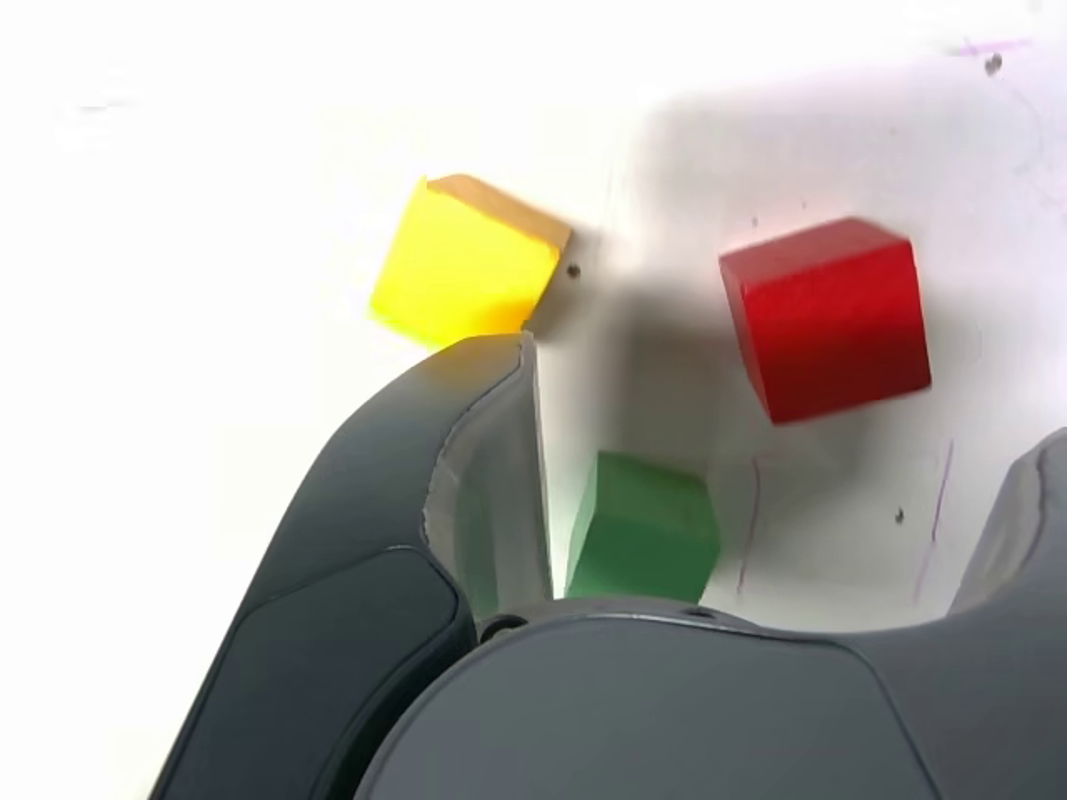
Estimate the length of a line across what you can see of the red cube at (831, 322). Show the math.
Actual size ~ 5.2 cm
Edges: (808, 228), (853, 406)
Size in pixels = sqrt((853 - 808)**2 + (406 - 228)**2) = 184 px
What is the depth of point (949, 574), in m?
0.228
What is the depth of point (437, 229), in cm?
16.5
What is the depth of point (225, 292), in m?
0.221
